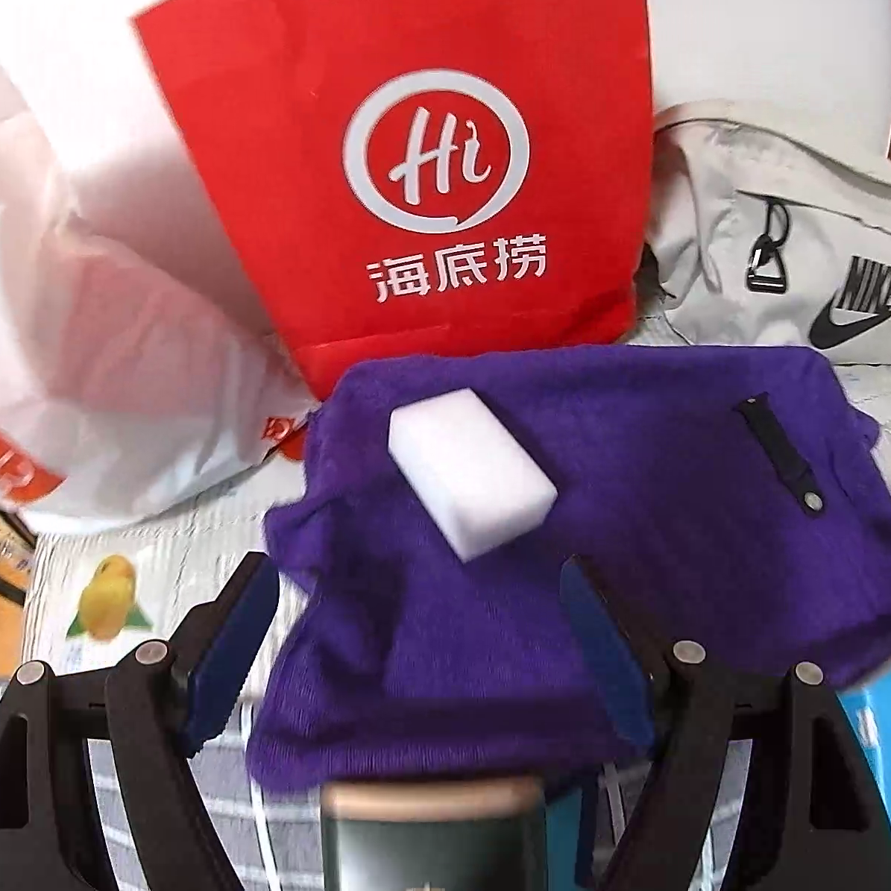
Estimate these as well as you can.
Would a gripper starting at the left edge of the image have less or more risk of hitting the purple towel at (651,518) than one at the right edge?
Less
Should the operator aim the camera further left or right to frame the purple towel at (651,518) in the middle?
Right
